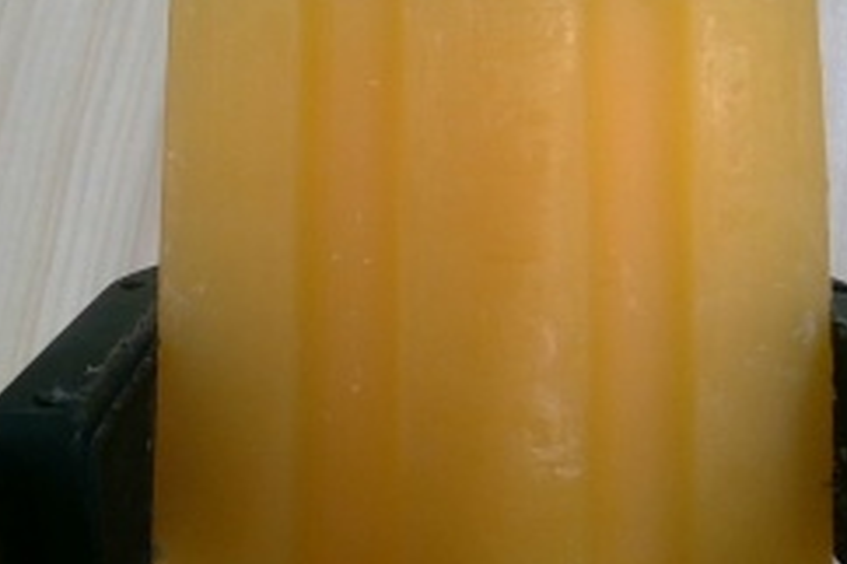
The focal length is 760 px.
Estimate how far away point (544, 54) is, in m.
0.07
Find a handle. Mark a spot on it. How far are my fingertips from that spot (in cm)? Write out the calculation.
Where the fingertips would meet: at (471, 310), depth ≈ 11.4 cm
Handle: at (488, 313), depth ≈ 7.2 cm
Ahead = object depth - fingertip depth = 7.2 - 11.4 = -4.2 cm
Right of the fingertips ≈ -0.2 cm
Down from the fingertips ≈ -0.2 cm
Total distance = √(ahead² + right² + down²) = √((-4.2)² + (-0.2)² + (-0.2)²) = 4.2 cm
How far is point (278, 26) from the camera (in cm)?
7.5
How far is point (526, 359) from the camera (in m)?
0.07
